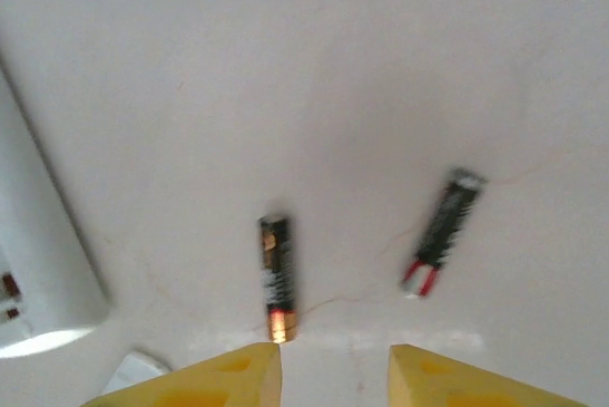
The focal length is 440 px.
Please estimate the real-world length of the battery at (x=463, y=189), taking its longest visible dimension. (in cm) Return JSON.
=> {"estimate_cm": 4.4}
